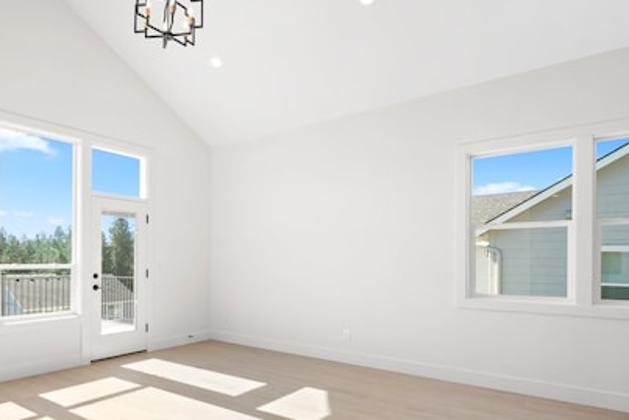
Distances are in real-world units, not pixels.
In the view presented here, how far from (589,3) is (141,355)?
567 cm

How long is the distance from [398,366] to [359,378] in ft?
1.81

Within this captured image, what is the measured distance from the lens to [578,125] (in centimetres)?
436

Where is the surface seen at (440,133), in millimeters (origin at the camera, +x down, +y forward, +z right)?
(-771, 4973, 1283)

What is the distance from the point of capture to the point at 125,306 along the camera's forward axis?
17.4 feet

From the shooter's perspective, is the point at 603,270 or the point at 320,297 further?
the point at 320,297

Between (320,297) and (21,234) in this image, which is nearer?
(21,234)

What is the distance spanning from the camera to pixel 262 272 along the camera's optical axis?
19.9 feet

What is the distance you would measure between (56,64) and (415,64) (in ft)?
12.7

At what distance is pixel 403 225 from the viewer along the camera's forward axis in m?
5.07

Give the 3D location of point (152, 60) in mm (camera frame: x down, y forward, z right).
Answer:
(-1858, 5500, -2055)

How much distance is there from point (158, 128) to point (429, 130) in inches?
138

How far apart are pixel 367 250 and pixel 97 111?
143 inches

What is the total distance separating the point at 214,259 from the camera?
6.57m

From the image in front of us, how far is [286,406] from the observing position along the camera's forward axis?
3620mm

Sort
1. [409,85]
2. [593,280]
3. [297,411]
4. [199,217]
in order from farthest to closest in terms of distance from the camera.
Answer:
[199,217], [409,85], [593,280], [297,411]

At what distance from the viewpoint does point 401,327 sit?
16.3 ft

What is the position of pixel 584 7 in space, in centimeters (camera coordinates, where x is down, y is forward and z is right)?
(-158, 404, 210)

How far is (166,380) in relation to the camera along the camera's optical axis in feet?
13.9

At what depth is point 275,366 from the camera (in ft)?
16.3

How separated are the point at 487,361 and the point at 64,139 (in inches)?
202

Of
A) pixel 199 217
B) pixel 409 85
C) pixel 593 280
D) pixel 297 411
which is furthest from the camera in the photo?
pixel 199 217
